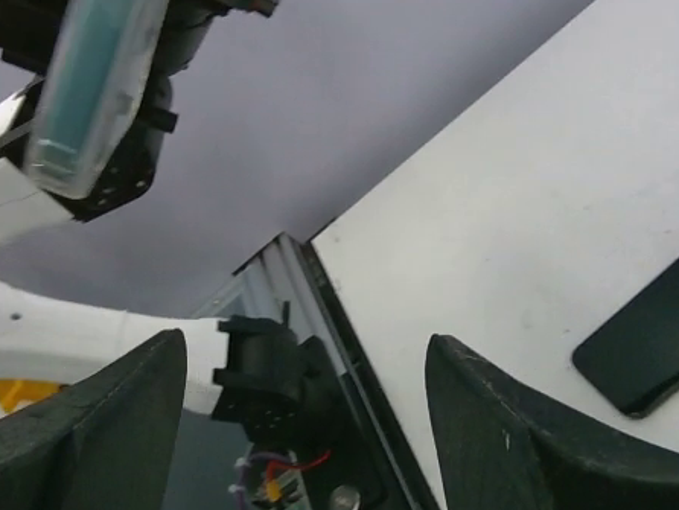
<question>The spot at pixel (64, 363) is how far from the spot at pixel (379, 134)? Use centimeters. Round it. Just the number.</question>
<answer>47</answer>
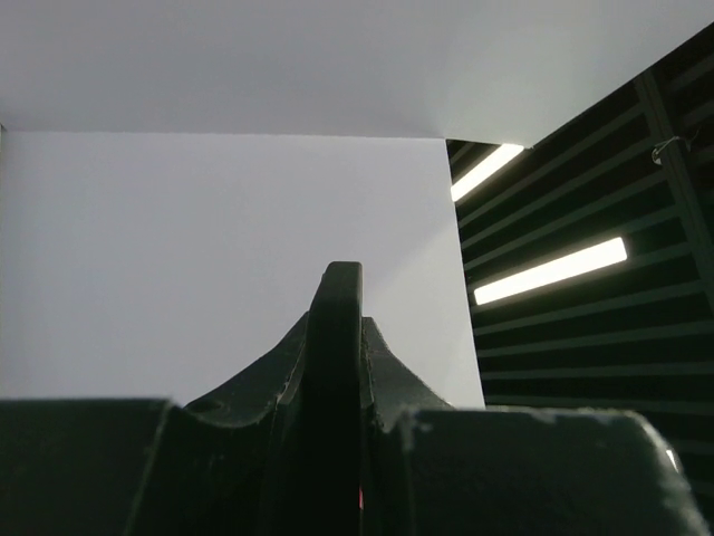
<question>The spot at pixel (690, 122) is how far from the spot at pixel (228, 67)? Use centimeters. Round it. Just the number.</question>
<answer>181</answer>
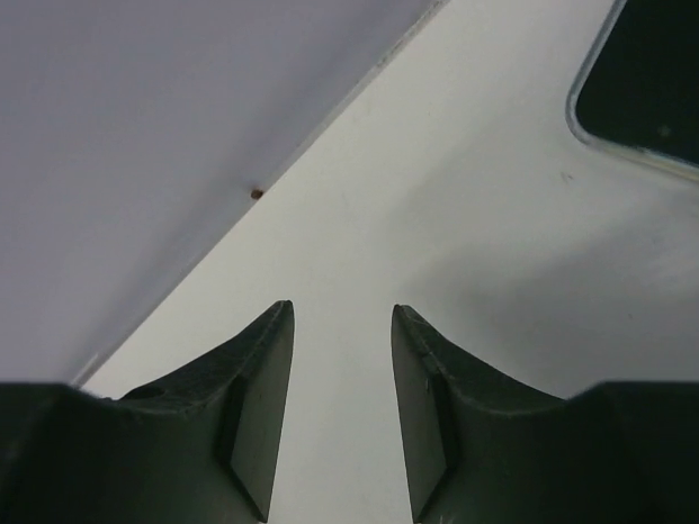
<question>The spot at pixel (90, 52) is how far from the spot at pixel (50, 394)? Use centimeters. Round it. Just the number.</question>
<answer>18</answer>
